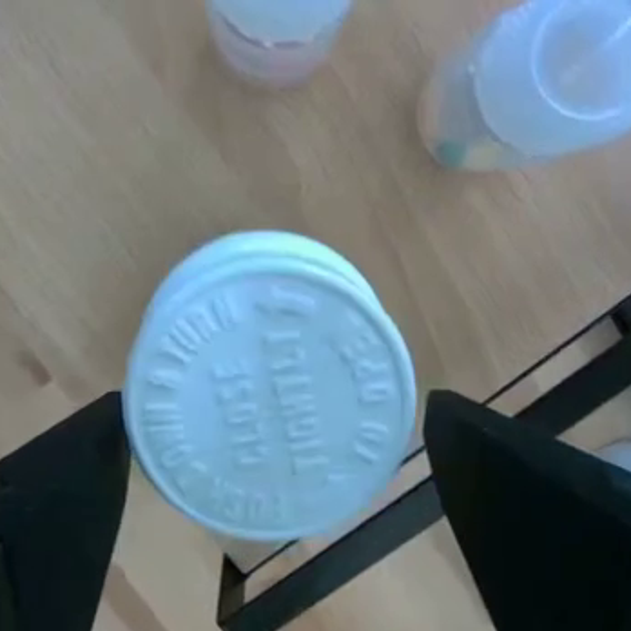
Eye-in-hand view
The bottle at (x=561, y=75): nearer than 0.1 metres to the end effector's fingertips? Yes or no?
Yes
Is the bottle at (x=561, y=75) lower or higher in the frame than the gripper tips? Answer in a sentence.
In the frame, the bottle at (x=561, y=75) appears higher than the gripper tips.
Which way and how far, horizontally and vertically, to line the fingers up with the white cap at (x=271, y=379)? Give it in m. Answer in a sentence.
Go 0.005 metres left and 0.015 metres up.
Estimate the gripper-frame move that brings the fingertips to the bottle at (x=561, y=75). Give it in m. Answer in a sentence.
It's 0.051 metres right, 0.060 metres up and 0.024 metres forward in the gripper's frame.
